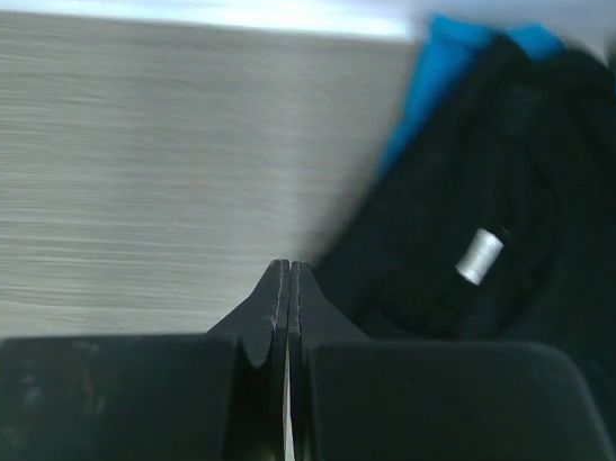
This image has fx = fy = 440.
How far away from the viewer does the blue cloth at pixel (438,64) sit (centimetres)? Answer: 29.7 centimetres.
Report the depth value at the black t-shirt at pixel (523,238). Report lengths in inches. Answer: 11.2 inches from the camera.
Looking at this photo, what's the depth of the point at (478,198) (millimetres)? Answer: I'd estimate 284 millimetres.
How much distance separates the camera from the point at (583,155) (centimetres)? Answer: The point at (583,155) sits about 27.4 centimetres away.
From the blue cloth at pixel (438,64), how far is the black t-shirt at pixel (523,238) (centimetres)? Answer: Best guess: 12.9 centimetres.
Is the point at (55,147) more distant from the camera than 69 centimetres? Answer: No.
